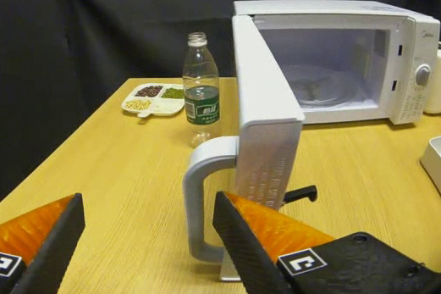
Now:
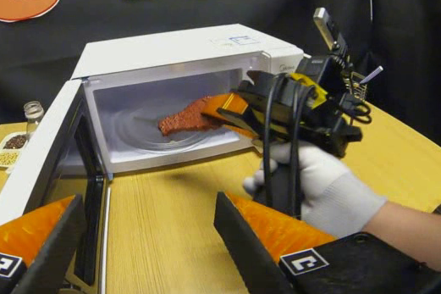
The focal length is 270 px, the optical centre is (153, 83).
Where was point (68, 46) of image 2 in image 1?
[208, 8]
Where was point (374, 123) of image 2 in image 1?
out of view
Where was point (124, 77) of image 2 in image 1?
[285, 20]
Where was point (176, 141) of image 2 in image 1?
[320, 100]
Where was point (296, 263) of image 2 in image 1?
on the gripper
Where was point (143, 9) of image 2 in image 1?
out of view
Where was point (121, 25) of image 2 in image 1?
out of view
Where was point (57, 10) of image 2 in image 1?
out of view
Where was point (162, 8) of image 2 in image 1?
out of view
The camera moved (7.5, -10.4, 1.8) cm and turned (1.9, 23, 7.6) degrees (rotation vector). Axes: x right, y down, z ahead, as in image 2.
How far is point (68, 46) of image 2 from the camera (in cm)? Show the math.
Match in image 1: (208, 8)
Lens distortion: too large to triangulate
Depth ≈ 77.8 cm
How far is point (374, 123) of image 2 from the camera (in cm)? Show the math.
Match in image 1: out of view, so can't triangulate
Depth ≈ 52.5 cm
